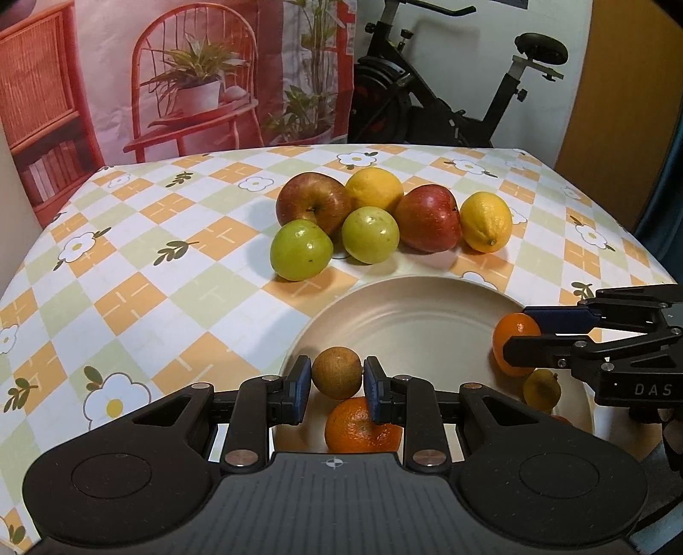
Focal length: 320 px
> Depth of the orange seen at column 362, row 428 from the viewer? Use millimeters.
I'd estimate 133 mm.
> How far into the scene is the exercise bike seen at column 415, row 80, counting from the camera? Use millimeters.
1092 mm.
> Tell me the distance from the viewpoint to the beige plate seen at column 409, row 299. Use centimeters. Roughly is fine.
It's about 22 cm away.
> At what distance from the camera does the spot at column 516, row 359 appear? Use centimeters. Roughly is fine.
16 cm from the camera.
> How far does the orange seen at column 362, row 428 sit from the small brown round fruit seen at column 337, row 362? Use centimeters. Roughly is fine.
Best guess: 3 cm.
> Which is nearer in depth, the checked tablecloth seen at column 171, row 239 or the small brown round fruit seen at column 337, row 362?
The small brown round fruit is closest.
